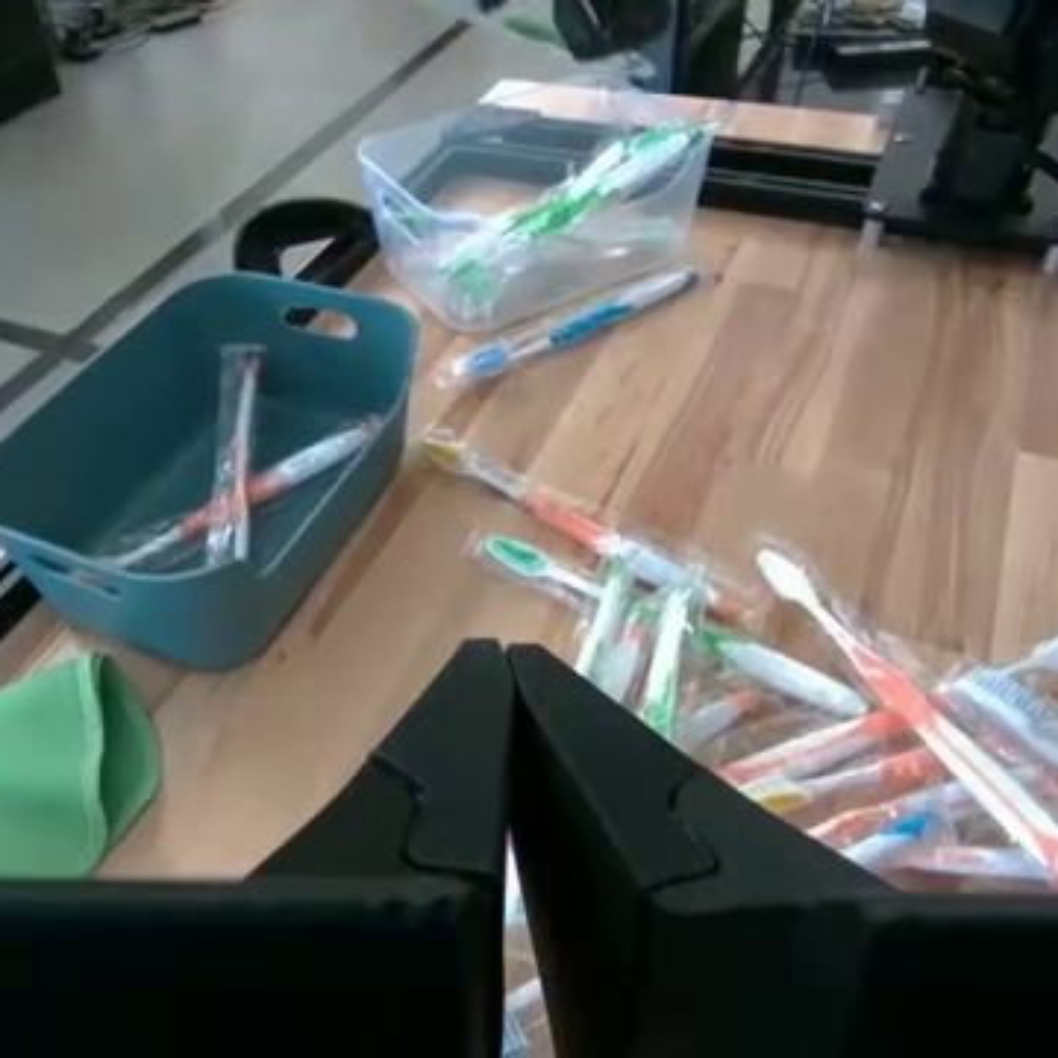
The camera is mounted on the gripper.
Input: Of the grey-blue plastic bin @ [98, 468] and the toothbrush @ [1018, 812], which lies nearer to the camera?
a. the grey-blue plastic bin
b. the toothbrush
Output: b. the toothbrush
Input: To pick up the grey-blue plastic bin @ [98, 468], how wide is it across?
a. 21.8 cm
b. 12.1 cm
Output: a. 21.8 cm
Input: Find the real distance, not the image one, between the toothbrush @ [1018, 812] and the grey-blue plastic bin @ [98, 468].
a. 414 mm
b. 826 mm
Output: a. 414 mm
